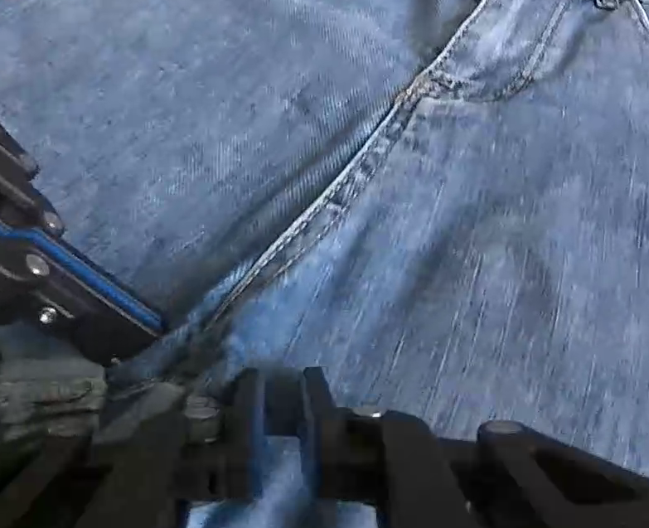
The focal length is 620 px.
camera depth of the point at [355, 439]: 10.6cm
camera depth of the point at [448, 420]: 16.6cm
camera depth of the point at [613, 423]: 16.0cm
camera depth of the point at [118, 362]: 17.1cm
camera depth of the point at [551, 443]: 8.6cm
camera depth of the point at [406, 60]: 24.9cm
